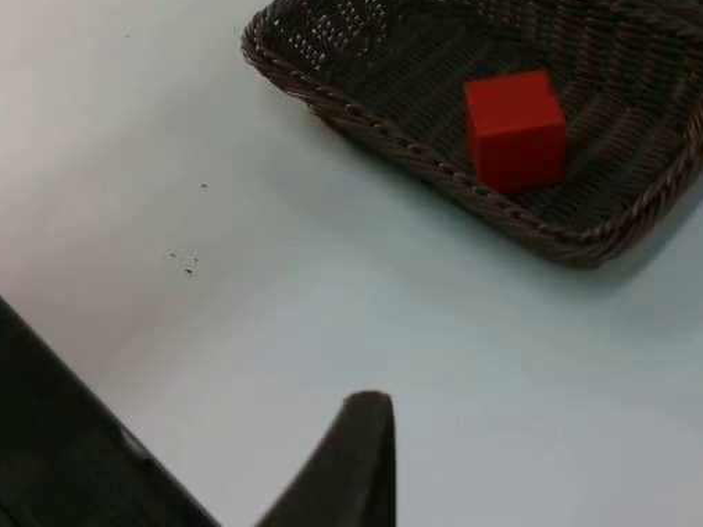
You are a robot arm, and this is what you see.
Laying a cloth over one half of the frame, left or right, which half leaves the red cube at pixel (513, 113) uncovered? Left
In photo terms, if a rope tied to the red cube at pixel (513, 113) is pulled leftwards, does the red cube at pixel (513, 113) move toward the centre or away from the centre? Toward the centre
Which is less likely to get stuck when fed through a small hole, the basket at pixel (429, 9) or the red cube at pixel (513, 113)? The red cube
